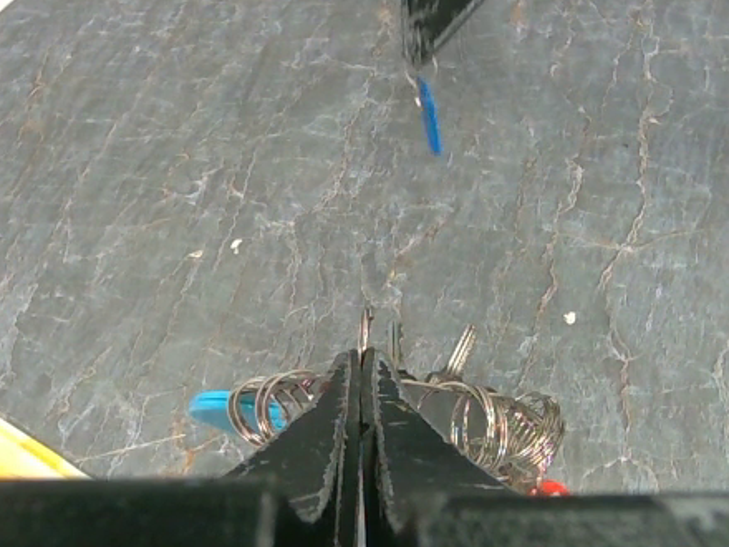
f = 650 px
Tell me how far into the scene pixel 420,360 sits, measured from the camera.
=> 34.6 cm
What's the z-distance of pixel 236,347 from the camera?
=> 36.5 cm
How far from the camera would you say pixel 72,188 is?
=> 44.9 cm
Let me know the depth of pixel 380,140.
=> 43.4 cm
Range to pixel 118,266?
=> 40.7 cm
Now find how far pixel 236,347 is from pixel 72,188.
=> 18.4 cm
